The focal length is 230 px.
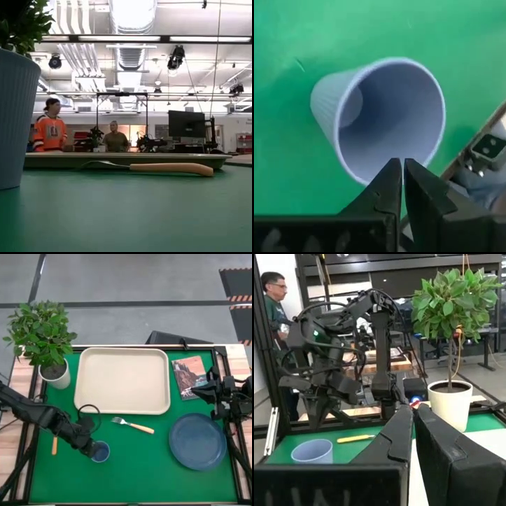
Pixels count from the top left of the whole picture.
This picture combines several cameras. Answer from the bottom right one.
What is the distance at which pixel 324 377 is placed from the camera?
0.481 m

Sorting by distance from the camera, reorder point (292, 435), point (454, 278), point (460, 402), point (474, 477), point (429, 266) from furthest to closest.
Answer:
point (429, 266) → point (292, 435) → point (460, 402) → point (454, 278) → point (474, 477)

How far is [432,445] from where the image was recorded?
0.072 metres

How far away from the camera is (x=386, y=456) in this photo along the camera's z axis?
2.34 inches

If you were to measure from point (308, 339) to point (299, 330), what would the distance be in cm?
2.9

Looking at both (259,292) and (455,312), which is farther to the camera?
(259,292)

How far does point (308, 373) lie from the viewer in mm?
483

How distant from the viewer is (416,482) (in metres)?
0.474

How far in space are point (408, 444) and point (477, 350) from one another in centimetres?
481.0

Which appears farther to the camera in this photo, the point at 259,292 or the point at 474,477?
the point at 259,292

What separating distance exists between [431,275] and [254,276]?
4.278m

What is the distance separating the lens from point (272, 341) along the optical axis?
2.361 ft

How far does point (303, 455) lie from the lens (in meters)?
0.480

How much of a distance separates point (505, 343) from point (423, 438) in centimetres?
533.5

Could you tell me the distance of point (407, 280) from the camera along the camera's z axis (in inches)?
170.78

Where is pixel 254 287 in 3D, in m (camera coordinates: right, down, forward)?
(-0.364, -0.270, 0.685)

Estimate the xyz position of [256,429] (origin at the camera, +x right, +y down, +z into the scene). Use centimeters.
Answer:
(-42.2, 16.9, 80.8)
